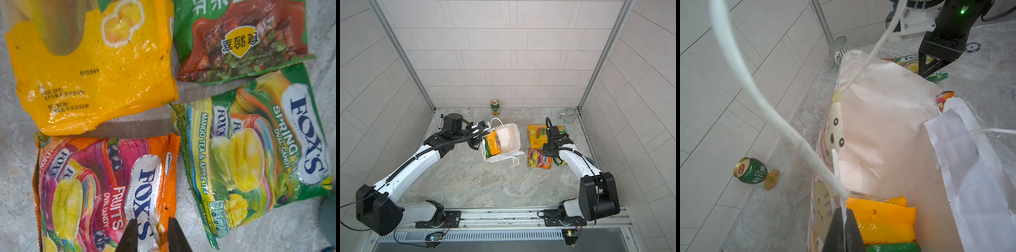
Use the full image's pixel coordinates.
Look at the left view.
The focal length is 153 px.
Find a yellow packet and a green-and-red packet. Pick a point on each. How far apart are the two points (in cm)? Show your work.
Yellow packet: at (93, 71), depth ≈ 12.6 cm
Green-and-red packet: at (242, 35), depth ≈ 14.2 cm
Offset across the image ≈ 13.8 cm
Depth offset = 14.2 − 12.6 = 1.6 cm
Straight-line distance = √(offset across the image² + depth offset²) = √(13.8² + 1.6²) = 13.9 cm
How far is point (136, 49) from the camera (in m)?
0.114
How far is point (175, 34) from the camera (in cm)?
15.0
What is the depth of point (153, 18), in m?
0.107
